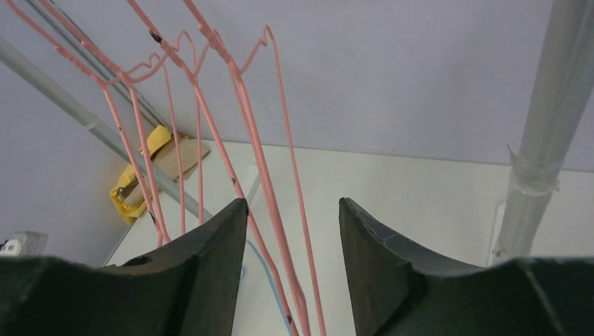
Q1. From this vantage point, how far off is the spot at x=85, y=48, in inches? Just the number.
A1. 28.6

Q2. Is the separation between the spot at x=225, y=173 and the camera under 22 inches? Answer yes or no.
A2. No

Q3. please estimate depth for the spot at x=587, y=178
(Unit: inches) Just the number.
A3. 19.8

